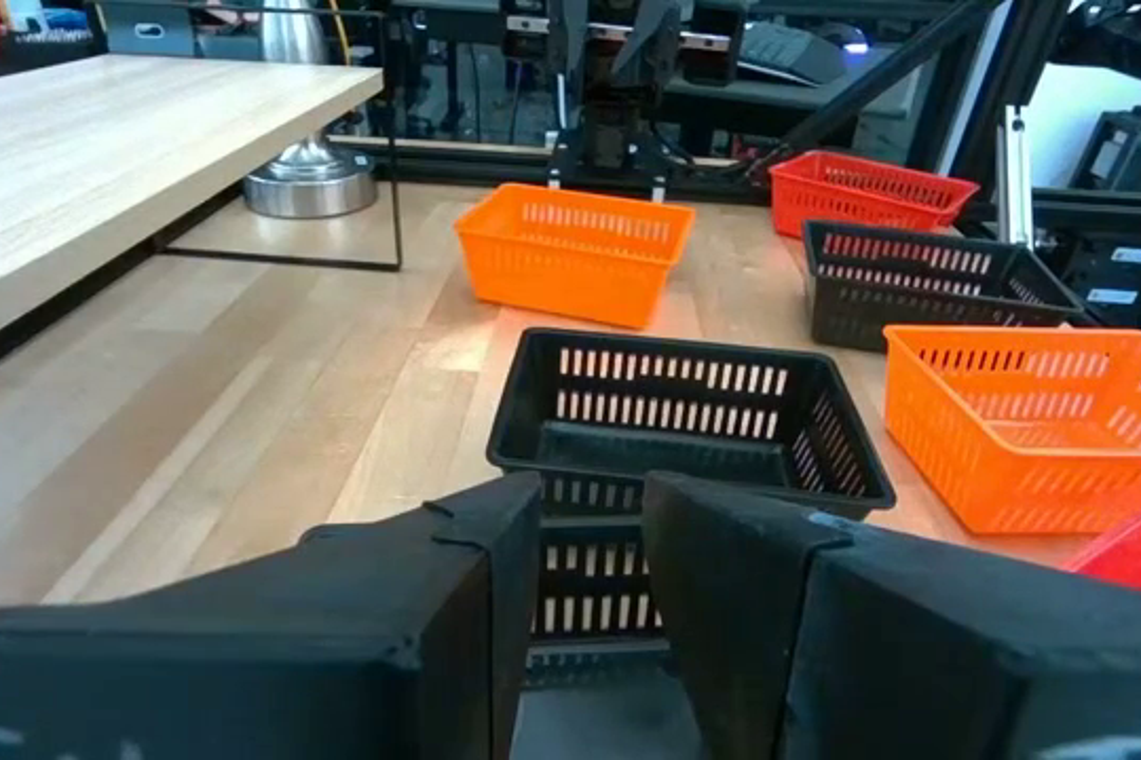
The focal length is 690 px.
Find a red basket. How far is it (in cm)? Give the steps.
Pixel: (829, 186)
Endpoints: (771, 196), (976, 186)
Span in pixels = √((976 − 771)² + (196 − 186)²) = 205 px
Physical span ≈ 20.1 cm
Depth = focal length × physical span / span in pixels = 690 × 20.1 / 205 = 67.7 cm
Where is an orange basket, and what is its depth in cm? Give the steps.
Pixel: (571, 252)
Endpoints: (461, 238), (668, 268)
Span in pixels = √((668 − 461)² + (268 − 238)²) = 209 px
Physical span ≈ 15.3 cm
Depth = focal length × physical span / span in pixels = 690 × 15.3 / 209 = 50.5 cm
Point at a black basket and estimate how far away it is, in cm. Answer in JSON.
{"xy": [622, 404], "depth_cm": 38.8}
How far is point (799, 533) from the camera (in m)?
0.064
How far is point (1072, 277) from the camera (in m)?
0.796
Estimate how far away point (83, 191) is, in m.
0.241
